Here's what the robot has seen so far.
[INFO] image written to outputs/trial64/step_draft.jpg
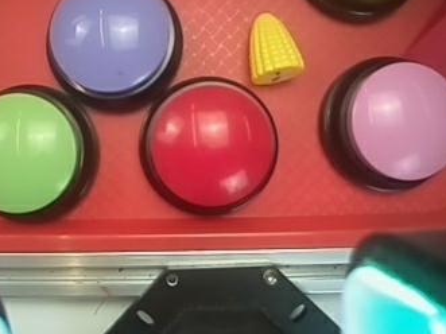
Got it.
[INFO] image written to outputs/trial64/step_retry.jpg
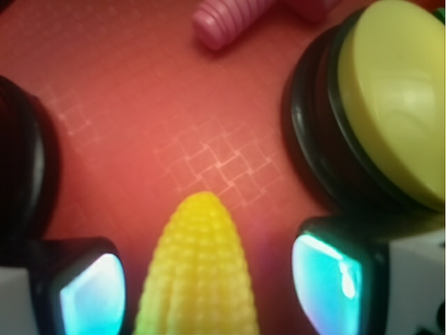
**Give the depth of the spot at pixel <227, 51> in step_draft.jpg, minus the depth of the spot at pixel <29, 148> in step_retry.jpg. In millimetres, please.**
220 mm

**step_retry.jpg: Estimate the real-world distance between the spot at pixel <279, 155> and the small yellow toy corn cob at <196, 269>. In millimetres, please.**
53 mm

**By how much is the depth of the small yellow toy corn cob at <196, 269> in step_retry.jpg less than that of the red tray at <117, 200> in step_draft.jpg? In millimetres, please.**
236 mm

